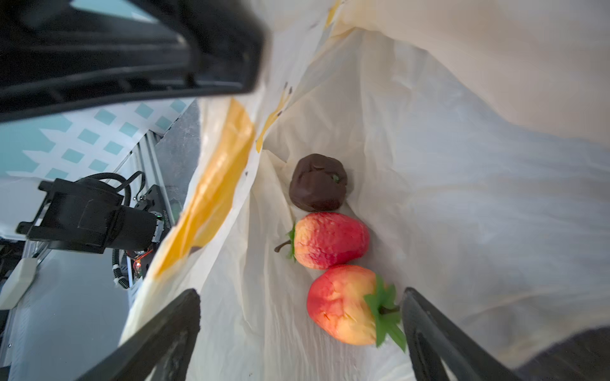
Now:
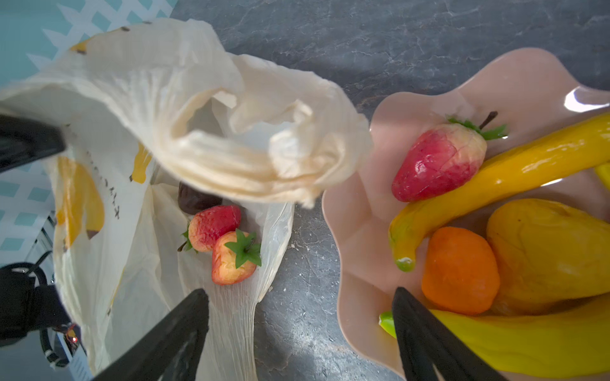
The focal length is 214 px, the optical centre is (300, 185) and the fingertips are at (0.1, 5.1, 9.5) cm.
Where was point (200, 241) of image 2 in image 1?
[310, 256]
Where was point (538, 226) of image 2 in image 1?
out of view
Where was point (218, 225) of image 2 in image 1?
[339, 246]
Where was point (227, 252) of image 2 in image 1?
[357, 303]
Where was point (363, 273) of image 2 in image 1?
out of view
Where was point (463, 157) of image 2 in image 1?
out of view
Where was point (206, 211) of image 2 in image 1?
[326, 218]
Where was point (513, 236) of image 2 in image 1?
out of view
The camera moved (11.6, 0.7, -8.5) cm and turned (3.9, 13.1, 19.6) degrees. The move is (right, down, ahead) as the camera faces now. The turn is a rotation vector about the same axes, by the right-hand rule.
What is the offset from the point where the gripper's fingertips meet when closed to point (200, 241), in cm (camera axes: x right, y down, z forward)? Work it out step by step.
In image 1: (310, 256)
Lens distortion: small
Without the rotation = (310, 256) rotated by (-3.9, -13.1, -19.6) degrees = (288, 273)
Shift in x = 288 − 200 = 88 px
Pixels from centre = 288 − 300 = -12 px
Depth = (focal length × move right − pixels from centre × move ahead) / shift = (214 × 11.6 − (-12) × (-8.5)) / 88 = (2482.4 − 102) / 88 = 2380.4 / 88 = 27.1 cm
Right of the camera ≈ -12.6 cm
Down from the camera ≈ 6.6 cm
Offset = (right, down, depth) − fingertips = (-12.6, 6.6, 27.1) − (0.1, 5.1, 9.5) = (-12.7, 1.5, 17.6) cm
Between the fingers? no
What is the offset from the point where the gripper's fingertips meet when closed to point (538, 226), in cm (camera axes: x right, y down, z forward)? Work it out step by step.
In image 1: out of view, so can't triangulate
Estimated depth ≈ 13.7 cm
Right of the camera = (x − centre x) × depth / focal length = (538 − 300) × 13.7 / 214 = 15.2 cm
Down from the camera = (y − centre y) × depth / focal length = (226 − 185) × 13.7 / 214 = 2.6 cm
Offset = (right, down, depth) − fingertips = (15.2, 2.6, 13.7) − (0.1, 5.1, 9.5) = (15.1, -2.5, 4.2) cm
Between the fingers? no
